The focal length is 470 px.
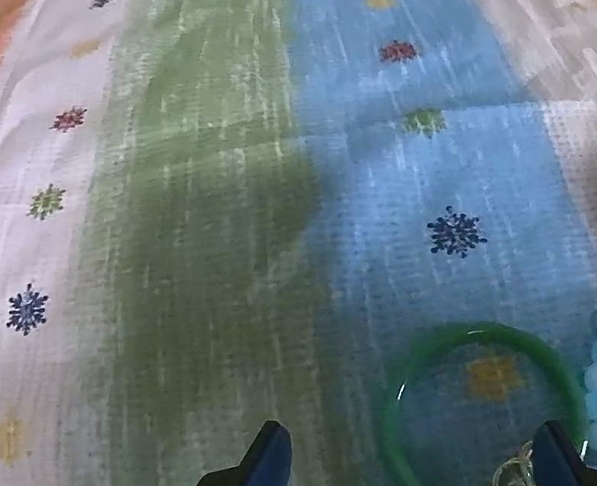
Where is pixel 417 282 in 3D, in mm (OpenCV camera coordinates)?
(45, 15, 171)

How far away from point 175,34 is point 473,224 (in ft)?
0.692

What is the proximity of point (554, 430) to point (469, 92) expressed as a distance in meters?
0.174

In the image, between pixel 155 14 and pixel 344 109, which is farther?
pixel 155 14

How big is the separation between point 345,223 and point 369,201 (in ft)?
0.046

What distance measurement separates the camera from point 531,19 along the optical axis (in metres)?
0.245

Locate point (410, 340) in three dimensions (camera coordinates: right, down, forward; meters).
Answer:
(0.040, 0.035, 0.162)

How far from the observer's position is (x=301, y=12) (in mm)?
262

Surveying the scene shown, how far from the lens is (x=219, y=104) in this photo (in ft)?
0.751

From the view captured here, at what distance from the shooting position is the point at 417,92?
0.715 feet

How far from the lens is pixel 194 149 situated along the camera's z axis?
216 millimetres

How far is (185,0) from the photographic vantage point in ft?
0.927

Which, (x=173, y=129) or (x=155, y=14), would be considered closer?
(x=173, y=129)

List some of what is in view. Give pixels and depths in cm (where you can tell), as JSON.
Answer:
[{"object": "green bangle", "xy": [482, 425]}, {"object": "striped cloth", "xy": [221, 193], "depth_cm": 20.2}, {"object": "small gold earring", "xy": [515, 477], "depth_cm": 13.0}]

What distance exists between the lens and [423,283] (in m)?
0.171

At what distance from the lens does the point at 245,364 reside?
164 mm

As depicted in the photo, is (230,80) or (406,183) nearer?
(406,183)

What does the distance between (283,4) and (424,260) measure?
7.62 inches
